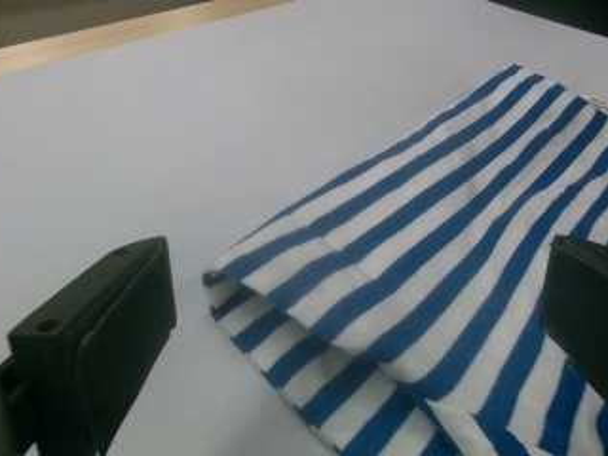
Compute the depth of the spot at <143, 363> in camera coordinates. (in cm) The depth is 7.8 centimetres.
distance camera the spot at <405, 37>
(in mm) About 382 millimetres from the camera.
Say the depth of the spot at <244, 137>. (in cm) Maybe 25.7 centimetres.
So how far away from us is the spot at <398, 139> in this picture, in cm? It's 26.2 centimetres away.
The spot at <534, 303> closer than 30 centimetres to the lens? yep
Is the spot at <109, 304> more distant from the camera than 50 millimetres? yep
